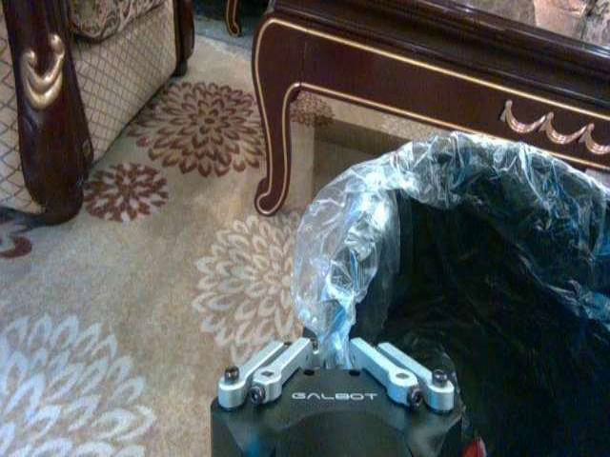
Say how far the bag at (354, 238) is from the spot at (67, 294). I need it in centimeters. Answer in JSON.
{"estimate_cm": 71.5}
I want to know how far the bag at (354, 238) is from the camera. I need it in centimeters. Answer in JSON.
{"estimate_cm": 17.2}
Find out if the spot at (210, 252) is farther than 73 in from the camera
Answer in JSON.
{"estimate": false}
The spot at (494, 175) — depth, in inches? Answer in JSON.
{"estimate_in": 8.0}
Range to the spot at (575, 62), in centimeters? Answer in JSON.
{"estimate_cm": 68.5}
